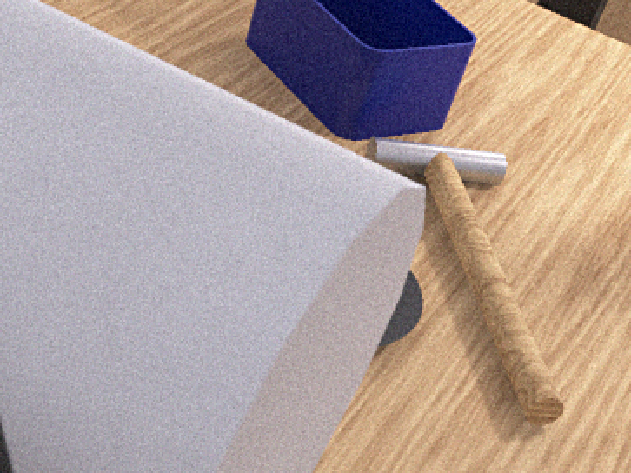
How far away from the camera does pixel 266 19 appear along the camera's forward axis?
110.9 cm

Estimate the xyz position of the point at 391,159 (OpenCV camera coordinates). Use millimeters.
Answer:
(59, -60, 1010)

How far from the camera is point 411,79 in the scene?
104.5 centimetres

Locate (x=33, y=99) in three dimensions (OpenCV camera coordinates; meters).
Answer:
(-0.054, -0.026, 0.241)

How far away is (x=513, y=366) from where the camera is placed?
83.9 cm

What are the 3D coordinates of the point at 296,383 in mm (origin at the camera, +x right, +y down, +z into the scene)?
(-4, 28, 243)

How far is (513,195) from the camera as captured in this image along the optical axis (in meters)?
1.050

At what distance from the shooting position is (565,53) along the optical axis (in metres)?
1.301

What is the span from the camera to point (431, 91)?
1.068 m

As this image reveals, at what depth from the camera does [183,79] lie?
0.860ft

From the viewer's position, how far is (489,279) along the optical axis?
90.1 centimetres

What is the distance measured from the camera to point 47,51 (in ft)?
0.832
